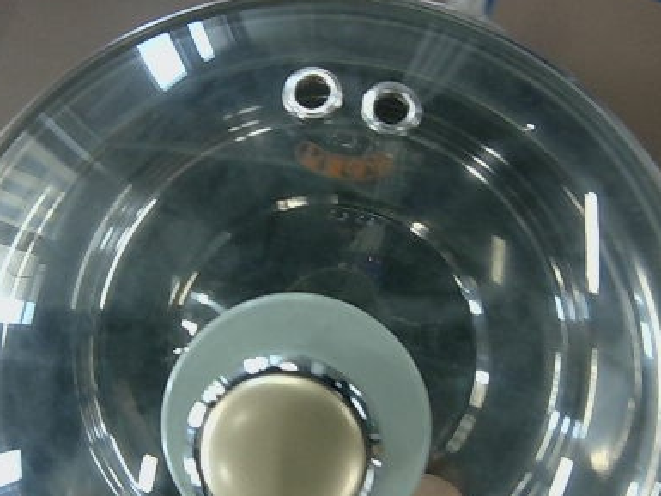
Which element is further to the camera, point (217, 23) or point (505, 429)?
point (505, 429)

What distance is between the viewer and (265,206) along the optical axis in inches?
12.15

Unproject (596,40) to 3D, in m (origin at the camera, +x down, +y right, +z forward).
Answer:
(-0.092, 0.118, 0.358)

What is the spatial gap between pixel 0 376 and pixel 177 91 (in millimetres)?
110

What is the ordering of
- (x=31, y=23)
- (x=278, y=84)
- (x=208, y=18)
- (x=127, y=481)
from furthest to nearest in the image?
(x=31, y=23) → (x=127, y=481) → (x=278, y=84) → (x=208, y=18)

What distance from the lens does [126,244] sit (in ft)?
0.948

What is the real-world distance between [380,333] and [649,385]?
4.01 inches

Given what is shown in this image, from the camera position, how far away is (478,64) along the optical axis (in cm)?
24.2

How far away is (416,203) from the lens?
11.81 inches

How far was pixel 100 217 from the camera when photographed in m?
0.274

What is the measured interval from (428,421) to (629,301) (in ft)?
0.286

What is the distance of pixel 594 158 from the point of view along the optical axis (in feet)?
0.784

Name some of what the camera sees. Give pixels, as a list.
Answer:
- clear glass lid [533, 306]

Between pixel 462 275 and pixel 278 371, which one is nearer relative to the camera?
pixel 278 371

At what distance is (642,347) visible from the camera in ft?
0.801

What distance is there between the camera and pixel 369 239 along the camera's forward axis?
1.033 feet

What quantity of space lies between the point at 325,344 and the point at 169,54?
110mm

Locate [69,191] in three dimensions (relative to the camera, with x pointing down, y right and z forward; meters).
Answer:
(-0.018, -0.085, 0.259)
